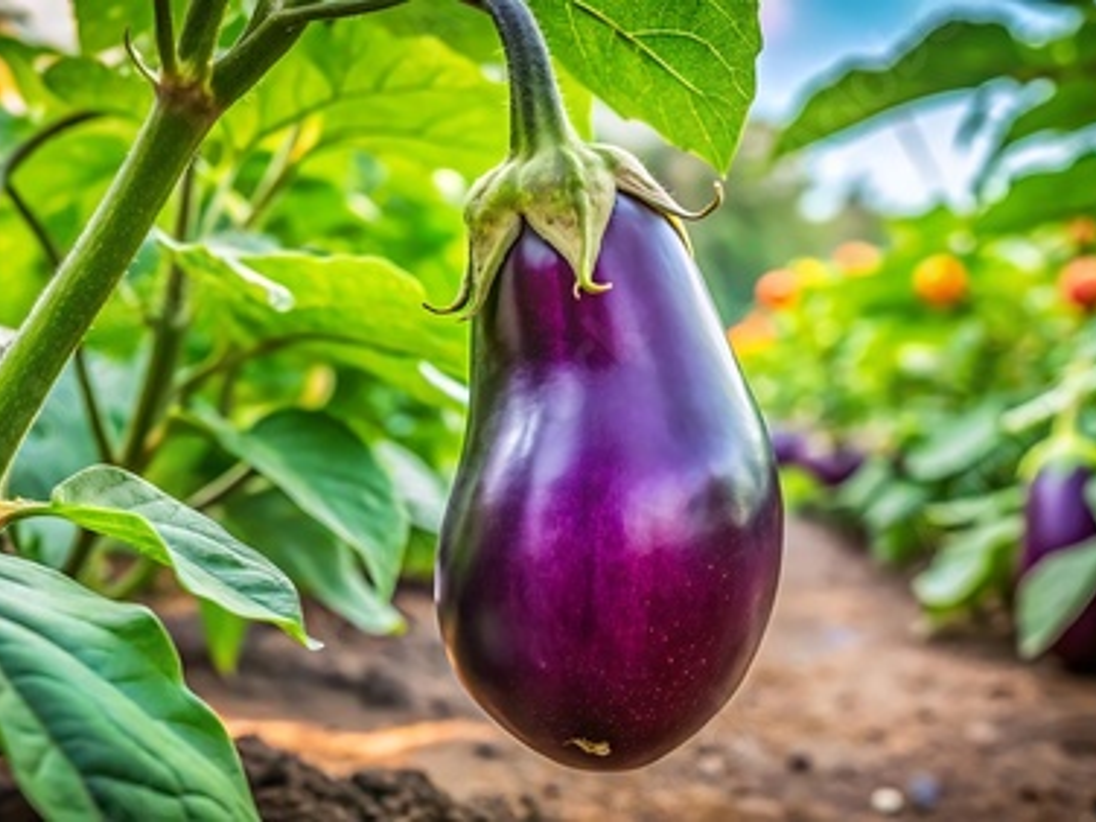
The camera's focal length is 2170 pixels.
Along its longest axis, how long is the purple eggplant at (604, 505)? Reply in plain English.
It's 14.6cm long.
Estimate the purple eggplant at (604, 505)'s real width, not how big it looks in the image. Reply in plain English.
8.3cm
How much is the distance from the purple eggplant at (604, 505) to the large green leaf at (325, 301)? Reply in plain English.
About 24.3cm, straight-line.
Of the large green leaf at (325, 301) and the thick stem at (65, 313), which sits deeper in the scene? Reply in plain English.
The large green leaf, by depth.
